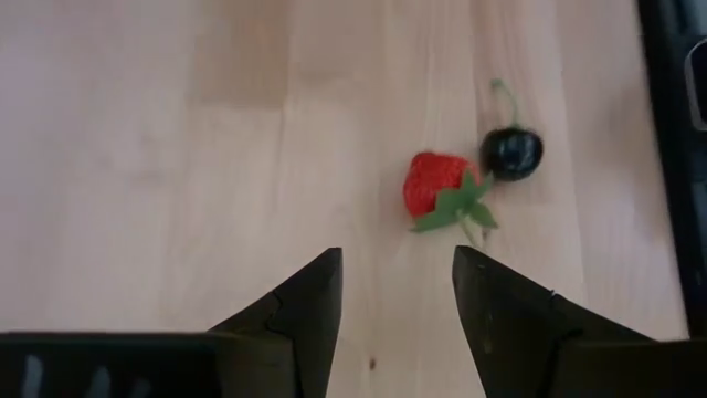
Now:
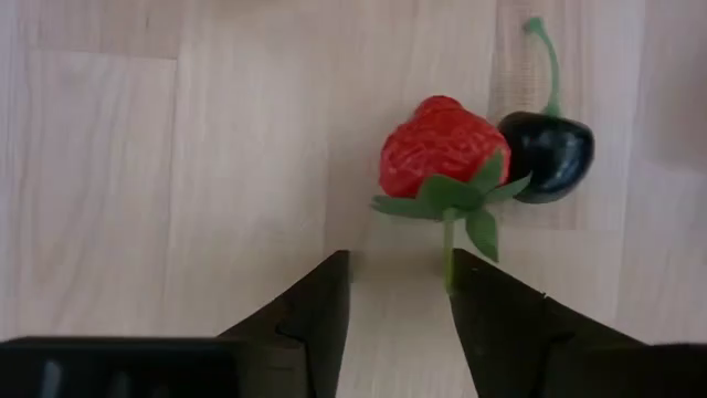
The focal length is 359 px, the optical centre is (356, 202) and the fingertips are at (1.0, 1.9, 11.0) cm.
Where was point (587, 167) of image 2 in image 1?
[541, 156]
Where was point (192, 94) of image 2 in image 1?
[292, 137]
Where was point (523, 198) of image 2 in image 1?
[503, 178]
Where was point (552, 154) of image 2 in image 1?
[518, 150]
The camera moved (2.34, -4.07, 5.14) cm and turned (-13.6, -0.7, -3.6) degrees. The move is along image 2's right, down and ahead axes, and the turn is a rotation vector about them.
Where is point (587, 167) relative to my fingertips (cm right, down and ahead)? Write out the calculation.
In image 1: (541, 156)
Lens distortion: small
Corrected for the turn = (541, 156) rotated by (13.6, 0.7, 3.6) degrees = (563, 77)
Disparity in y = 77 - 167 = -90 px
Pixels from centre = 77 - 202 = -125 px
Depth = (focal length * move down - pixels from centre * move ahead) / disparity = (359 * (-4.07) - (-125) * 5.14) / (-90) = (-1461.13 - (-642.5)) / (-90) = -818.63 / (-90) = 9.1 cm
Right of the camera = (x - centre x) * depth / focal length = (587 - 356) * 9.1 / 359 = 5.9 cm
Down from the camera = (y - centre y) * depth / focal length = (167 - 202) * 9.1 / 359 = -0.9 cm
Offset = (right, down, depth) - fingertips = (5.9, -0.9, 9.1) - (1.0, 1.9, 11.0) = (4.9, -2.8, -1.9) cm
Between the fingers? no
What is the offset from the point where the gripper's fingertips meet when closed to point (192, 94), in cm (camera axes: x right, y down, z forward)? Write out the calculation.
In image 1: (292, 137)
Lens distortion: small
Corrected for the turn = (292, 137) rotated by (13.6, 0.7, 3.6) degrees = (299, 39)
Disparity in x = 299 - 192 = 107 px
Pixels from centre = 299 - 356 = -57 px
Depth = (focal length * move right - pixels from centre * move ahead) / disparity = (359 * 2.34 - (-57) * 5.14) / 107 = (840.06 - (-292.98)) / 107 = 1133.04 / 107 = 10.6 cm
Right of the camera = (x - centre x) * depth / focal length = (192 - 356) * 10.6 / 359 = -4.8 cm
Down from the camera = (y - centre y) * depth / focal length = (94 - 202) * 10.6 / 359 = -3.2 cm
Offset = (right, down, depth) - fingertips = (-4.8, -3.2, 10.6) - (1.0, 1.9, 11.0) = (-5.8, -5.1, -0.4) cm
Between the fingers? no
